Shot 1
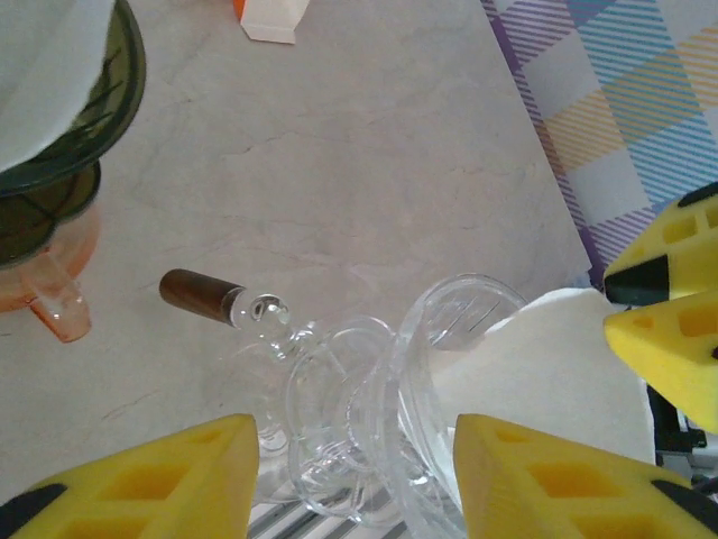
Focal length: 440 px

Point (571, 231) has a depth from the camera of 61.0 cm.
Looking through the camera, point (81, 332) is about 21.1 cm away.
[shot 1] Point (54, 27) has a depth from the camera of 12.9 cm.
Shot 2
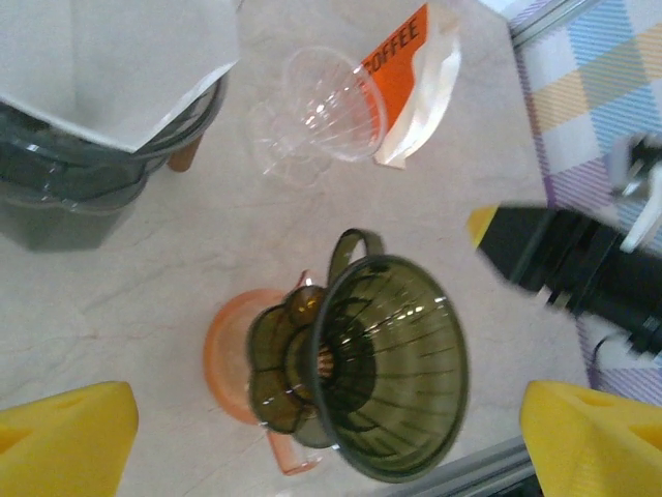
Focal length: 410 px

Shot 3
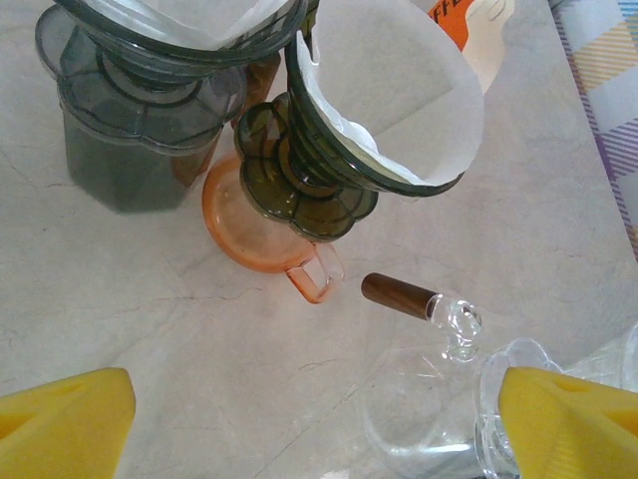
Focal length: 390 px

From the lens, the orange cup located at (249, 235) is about 30.3 cm away.
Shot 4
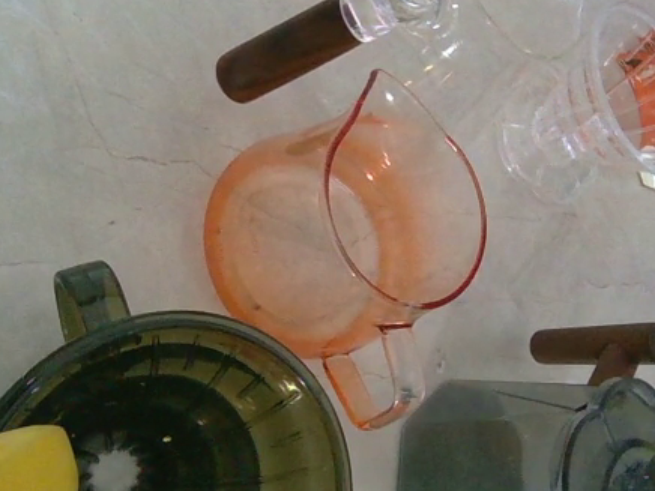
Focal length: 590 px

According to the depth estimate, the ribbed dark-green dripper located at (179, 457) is 21.4 cm from the camera.
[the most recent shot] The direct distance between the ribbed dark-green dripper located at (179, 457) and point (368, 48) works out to 23.3 cm.
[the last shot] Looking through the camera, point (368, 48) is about 33.0 cm away.
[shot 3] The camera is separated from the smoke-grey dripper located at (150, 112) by 18.9 cm.
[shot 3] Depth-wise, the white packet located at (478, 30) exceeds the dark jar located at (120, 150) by 20.0 cm.
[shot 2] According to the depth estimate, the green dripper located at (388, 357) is 24.6 cm from the camera.
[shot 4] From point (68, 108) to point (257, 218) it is 8.9 cm.
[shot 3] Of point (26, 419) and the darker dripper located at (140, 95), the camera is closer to point (26, 419).
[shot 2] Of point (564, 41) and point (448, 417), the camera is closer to point (448, 417).
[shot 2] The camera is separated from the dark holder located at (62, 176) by 19.1 cm.
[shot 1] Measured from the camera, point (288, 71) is 38.7 cm away.
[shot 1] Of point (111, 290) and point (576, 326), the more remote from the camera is point (111, 290).
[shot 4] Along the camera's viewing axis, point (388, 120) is 23.3 cm out.
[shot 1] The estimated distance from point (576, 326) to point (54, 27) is 19.1 cm.
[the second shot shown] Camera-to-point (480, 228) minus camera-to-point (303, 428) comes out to 5.8 cm.
